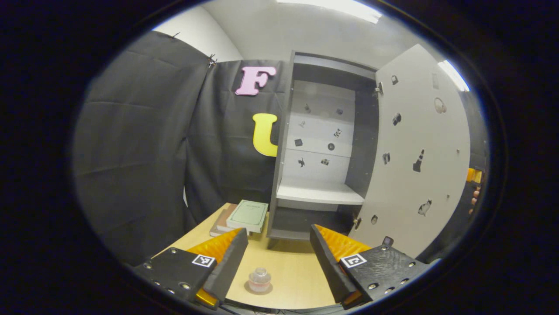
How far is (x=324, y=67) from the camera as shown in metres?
0.413

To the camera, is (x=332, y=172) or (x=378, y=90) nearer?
(x=378, y=90)

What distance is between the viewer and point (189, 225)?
0.907m

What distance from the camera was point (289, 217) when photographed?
0.655 m

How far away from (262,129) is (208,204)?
2.601ft

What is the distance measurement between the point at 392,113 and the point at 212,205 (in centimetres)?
126.3

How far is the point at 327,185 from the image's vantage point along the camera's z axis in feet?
2.144

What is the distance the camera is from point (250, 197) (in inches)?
37.65

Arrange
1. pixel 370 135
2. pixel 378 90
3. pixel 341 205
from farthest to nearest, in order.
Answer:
1. pixel 341 205
2. pixel 370 135
3. pixel 378 90

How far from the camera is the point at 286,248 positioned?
55.7 cm

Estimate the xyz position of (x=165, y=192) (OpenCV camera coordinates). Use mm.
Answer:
(-769, 256, 697)

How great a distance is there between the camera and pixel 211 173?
37.34 inches

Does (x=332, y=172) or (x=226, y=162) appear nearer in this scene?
(x=332, y=172)

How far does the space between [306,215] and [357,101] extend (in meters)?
0.763

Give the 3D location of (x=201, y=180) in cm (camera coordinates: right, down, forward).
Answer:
(-59.3, 18.4, 94.3)

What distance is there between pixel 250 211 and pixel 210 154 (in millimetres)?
555

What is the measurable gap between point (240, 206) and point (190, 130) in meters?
0.751

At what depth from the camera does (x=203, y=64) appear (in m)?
0.811

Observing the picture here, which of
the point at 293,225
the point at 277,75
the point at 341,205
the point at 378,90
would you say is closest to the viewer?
the point at 378,90

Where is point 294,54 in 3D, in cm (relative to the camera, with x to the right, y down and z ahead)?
(6.2, -47.2, 39.6)

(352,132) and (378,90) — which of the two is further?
(352,132)

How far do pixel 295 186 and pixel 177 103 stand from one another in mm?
994

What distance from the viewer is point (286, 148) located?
0.735 meters
